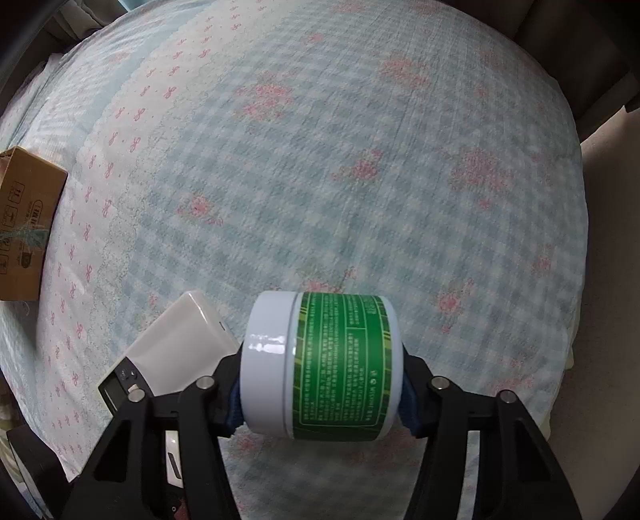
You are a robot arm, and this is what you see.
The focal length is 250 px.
Prompt: Point to a green-labelled jar, then give the depth in cm. Write unknown for anything that's not in the picture.
Response: x=328, y=364, 8 centimeters

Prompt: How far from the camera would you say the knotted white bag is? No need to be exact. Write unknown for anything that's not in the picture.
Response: unknown

Prompt: Which is the more faraway one, the surface at x=356, y=468 or the surface at x=461, y=114?
Response: The surface at x=461, y=114.

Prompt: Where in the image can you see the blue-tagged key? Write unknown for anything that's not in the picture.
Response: unknown

